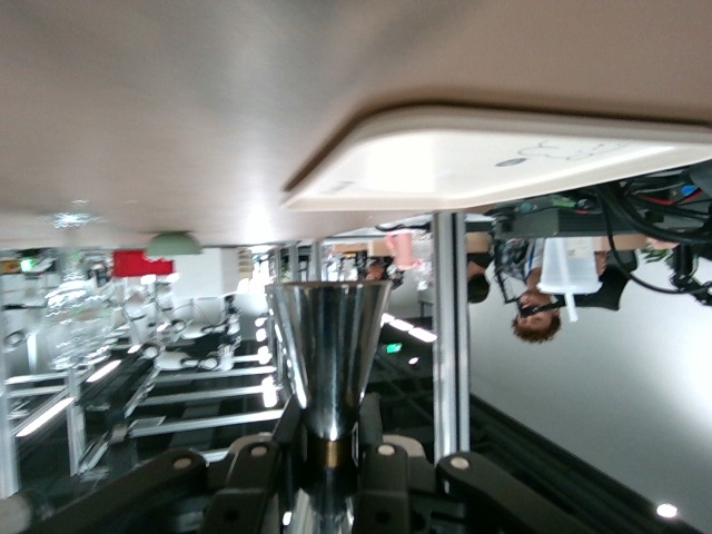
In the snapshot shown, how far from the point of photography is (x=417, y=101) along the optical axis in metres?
0.180

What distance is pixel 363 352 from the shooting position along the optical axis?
12.5 cm

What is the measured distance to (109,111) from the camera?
7.01 inches

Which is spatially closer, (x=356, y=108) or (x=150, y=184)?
(x=356, y=108)

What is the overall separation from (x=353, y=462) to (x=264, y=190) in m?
0.326

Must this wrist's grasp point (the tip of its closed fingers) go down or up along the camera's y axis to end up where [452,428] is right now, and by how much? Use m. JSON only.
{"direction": "down", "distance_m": 0.173}

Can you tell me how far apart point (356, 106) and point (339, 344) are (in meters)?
0.110

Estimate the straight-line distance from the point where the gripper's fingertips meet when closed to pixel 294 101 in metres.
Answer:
0.133

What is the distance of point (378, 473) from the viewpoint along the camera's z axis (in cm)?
10.6

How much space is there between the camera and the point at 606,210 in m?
0.485

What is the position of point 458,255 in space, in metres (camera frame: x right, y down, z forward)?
(0.148, -0.025, 0.643)

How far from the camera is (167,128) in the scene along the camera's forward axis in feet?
0.668

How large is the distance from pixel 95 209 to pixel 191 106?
15.52 inches

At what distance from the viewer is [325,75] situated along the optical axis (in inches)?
5.91

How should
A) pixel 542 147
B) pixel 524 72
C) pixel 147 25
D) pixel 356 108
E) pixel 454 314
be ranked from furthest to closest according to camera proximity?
pixel 454 314
pixel 542 147
pixel 356 108
pixel 524 72
pixel 147 25

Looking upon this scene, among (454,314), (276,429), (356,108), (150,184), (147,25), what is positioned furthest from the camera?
(454,314)

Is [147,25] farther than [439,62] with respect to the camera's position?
No

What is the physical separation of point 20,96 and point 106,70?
47 millimetres

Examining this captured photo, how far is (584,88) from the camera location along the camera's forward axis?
171mm

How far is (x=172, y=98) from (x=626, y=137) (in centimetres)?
20.7

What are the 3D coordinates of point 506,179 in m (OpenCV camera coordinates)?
(0.130, -0.081, 0.379)

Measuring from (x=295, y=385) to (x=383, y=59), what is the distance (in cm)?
10.8

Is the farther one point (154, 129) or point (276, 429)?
point (154, 129)

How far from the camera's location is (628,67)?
15.2 cm

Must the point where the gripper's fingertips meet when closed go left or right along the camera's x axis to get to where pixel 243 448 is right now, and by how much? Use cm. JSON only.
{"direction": "left", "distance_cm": 2.2}

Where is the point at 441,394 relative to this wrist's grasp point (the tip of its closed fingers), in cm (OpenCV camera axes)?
(13.4, 12.3, 48.6)

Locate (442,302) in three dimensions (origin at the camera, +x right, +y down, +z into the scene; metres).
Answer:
(0.124, 0.045, 0.648)
